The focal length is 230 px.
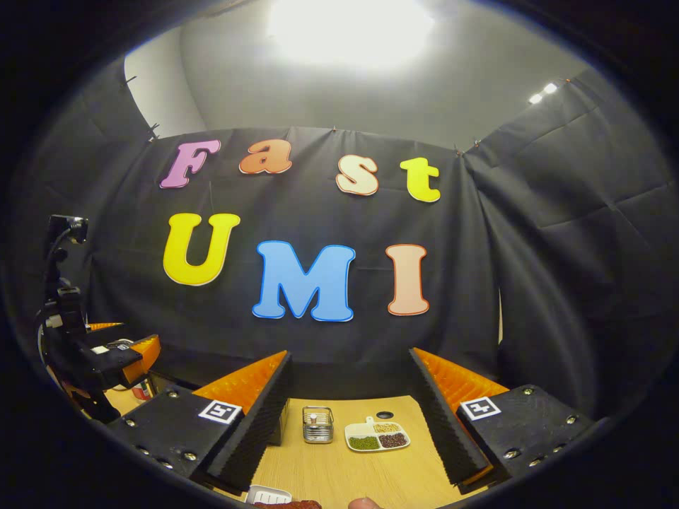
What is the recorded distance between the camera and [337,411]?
1.791ft

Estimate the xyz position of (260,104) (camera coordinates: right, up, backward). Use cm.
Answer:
(-81.1, 172.4, -171.4)

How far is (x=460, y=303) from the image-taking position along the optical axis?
0.751 m

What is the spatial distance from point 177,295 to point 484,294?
46.04 inches

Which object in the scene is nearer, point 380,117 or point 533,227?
point 533,227

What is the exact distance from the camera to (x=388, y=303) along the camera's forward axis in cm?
75.7

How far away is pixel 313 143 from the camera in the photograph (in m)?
0.950

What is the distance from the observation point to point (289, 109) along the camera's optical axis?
1799mm

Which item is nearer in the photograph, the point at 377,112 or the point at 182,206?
the point at 182,206

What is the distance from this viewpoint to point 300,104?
1.746 metres

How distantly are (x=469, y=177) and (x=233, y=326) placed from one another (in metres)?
1.285

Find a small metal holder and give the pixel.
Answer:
[317, 424]

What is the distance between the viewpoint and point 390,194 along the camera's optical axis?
0.900 metres

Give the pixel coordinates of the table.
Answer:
(344, 473)

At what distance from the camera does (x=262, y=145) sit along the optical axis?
91.0 centimetres

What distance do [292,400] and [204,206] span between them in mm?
887

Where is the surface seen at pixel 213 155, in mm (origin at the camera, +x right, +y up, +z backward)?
(-607, 538, -865)

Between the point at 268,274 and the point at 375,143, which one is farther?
the point at 375,143

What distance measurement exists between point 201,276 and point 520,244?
120.5cm
